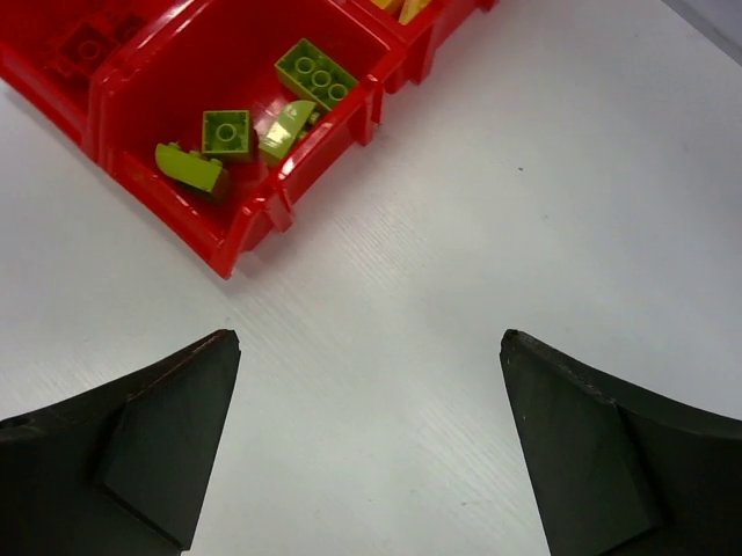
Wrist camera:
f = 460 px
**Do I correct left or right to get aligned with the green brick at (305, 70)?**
Left

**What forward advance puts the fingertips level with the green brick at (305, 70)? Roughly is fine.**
About 0.25 metres

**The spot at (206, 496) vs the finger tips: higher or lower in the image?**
Lower

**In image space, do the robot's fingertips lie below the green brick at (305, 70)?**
Yes

